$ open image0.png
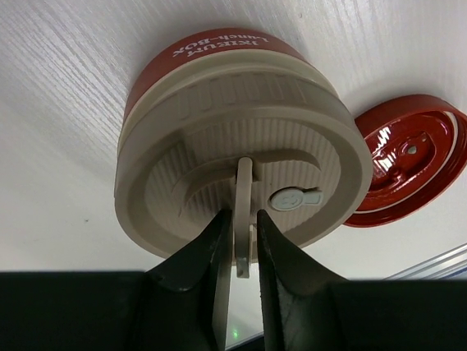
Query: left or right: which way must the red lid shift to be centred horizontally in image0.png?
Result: left
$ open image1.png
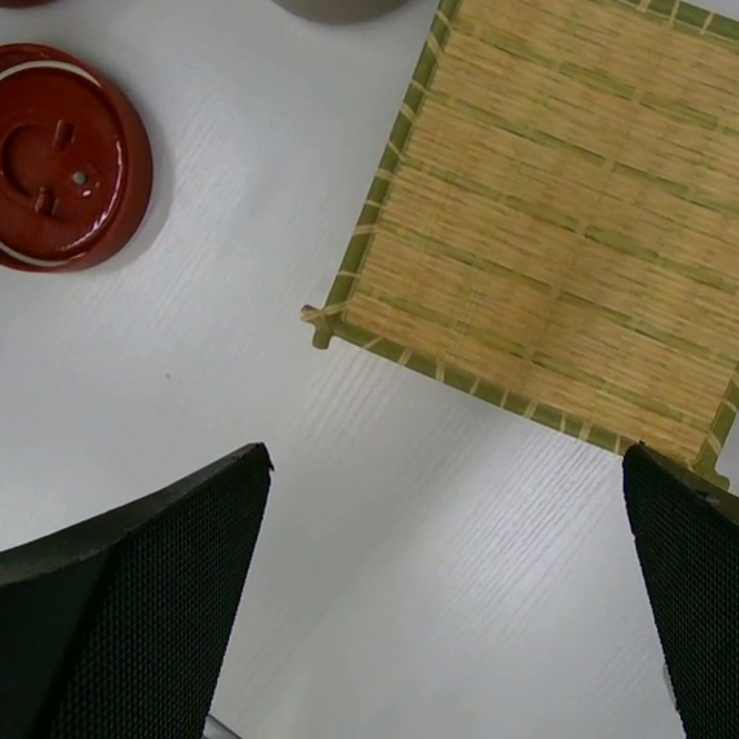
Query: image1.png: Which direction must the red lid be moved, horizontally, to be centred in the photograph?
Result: right
